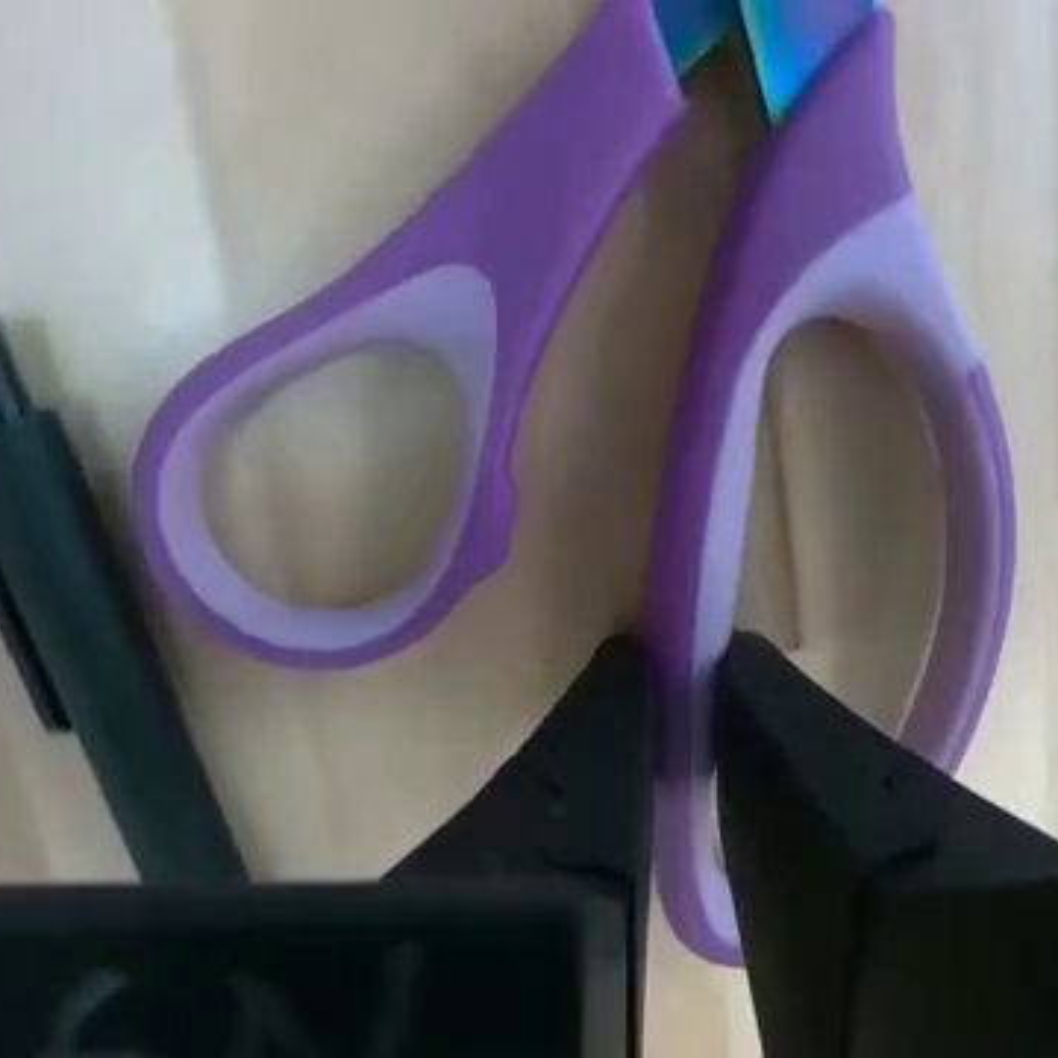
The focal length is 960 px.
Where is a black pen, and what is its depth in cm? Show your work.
Pixel: (16, 495)
Edge pixels: (7, 640), (126, 589)
Apparent size = sqrt((126 - 7)**2 + (640 - 589)**2) = 129 px
True size ~ 1.1 cm
Distance from the camera = focal length * true size / apparent size = 960 * 1.1 / 129 = 8.2 cm
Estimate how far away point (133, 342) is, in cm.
8.2
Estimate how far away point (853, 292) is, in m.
0.09
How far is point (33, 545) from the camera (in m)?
0.08
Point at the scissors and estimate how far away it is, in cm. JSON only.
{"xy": [459, 289], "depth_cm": 8.6}
